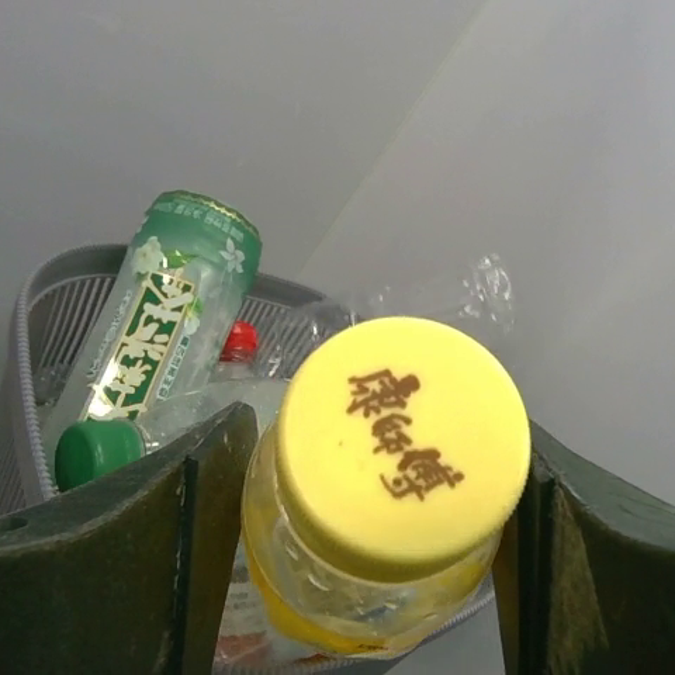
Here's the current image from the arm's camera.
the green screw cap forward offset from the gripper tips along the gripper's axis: 1.6 inches.
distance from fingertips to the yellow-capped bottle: 2.4 inches.
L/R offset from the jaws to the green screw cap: Left 4.3 inches.
